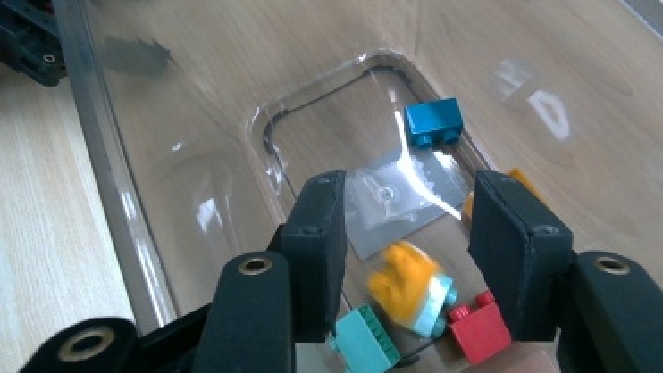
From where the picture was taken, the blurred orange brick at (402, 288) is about 19 cm away.
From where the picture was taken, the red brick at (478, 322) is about 17 cm away.
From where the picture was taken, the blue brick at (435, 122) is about 23 cm away.
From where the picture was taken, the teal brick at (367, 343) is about 18 cm away.
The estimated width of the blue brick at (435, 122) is 3 cm.
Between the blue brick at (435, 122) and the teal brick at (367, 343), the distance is 12 cm.
